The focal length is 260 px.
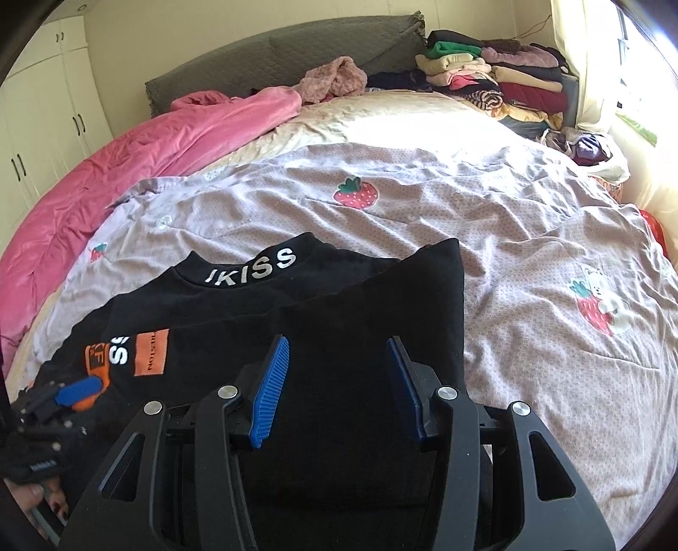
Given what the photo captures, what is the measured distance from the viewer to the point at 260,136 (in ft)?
2.52

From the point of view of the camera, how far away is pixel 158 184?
533 mm

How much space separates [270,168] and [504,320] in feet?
1.32

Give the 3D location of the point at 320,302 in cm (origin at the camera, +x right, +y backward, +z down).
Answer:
(-1.2, -19.6, 1.8)

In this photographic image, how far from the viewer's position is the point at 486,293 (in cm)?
18.2

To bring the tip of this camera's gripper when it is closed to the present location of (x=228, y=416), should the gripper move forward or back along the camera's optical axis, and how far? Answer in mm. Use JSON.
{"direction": "back", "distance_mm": 61}

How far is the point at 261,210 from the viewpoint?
0.32m

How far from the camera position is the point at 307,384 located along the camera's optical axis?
156mm

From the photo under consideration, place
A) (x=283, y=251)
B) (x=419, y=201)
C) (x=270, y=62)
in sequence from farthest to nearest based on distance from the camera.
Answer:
1. (x=270, y=62)
2. (x=419, y=201)
3. (x=283, y=251)

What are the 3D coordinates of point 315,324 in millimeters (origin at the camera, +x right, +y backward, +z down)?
(-16, -184, 33)

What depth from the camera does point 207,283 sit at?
9.11 inches

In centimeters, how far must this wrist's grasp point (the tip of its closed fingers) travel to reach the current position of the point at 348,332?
4.6

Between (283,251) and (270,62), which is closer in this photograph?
(283,251)

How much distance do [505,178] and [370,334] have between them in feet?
1.06

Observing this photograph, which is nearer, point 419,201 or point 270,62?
point 419,201

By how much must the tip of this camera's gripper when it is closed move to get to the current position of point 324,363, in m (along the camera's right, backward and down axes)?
(-0.009, -0.035, 0.019)

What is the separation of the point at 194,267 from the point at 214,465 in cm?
24.0

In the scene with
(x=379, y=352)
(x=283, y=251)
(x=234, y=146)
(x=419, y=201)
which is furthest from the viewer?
(x=234, y=146)

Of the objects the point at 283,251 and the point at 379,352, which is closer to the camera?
the point at 379,352

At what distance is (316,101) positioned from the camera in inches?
44.31

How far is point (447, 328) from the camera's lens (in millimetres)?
147

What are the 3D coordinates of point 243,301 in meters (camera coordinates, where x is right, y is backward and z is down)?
(-0.079, -0.211, 0.020)

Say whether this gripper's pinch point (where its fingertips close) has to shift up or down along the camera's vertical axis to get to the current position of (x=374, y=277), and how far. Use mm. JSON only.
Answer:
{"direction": "up", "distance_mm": 37}

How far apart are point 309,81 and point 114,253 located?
1.34 metres

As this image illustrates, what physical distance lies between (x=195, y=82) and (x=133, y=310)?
2.02 metres

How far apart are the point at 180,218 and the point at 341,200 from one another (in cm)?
25.5

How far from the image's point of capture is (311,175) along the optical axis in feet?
1.18
